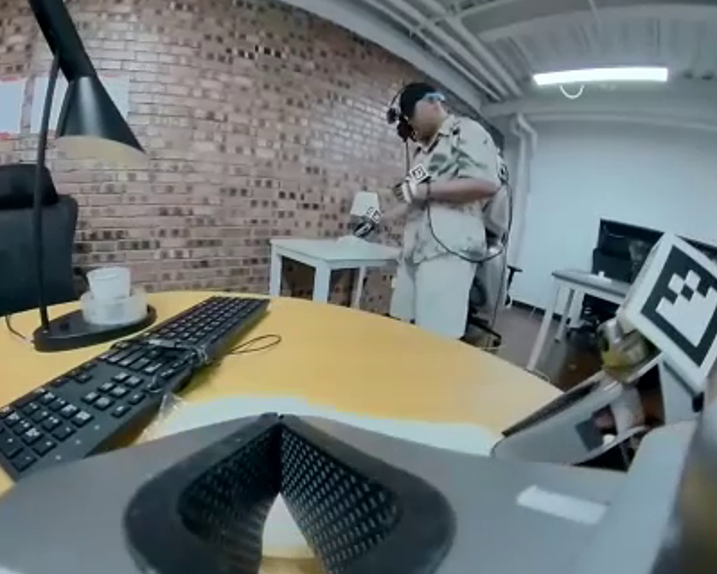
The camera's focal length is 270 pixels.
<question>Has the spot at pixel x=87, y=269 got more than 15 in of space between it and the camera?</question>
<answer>yes</answer>
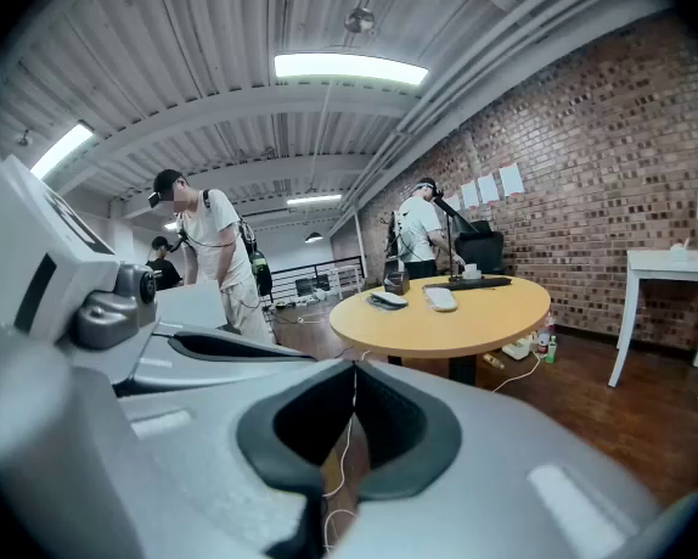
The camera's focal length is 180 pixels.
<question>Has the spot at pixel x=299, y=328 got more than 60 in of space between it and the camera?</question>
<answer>yes</answer>
